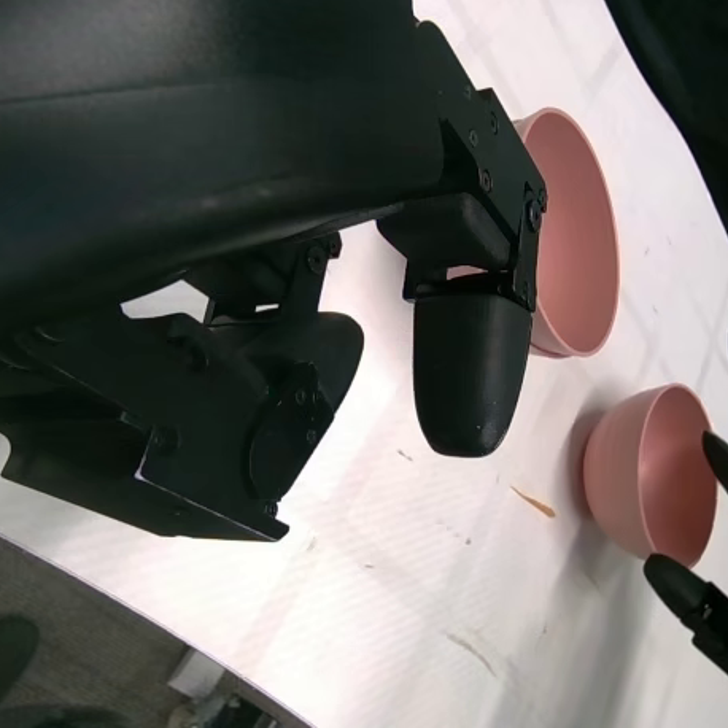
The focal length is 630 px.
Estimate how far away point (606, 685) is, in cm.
41.5
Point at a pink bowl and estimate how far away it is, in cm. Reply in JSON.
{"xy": [579, 255], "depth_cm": 36.0}
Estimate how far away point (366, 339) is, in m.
0.296
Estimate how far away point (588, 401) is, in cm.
43.3
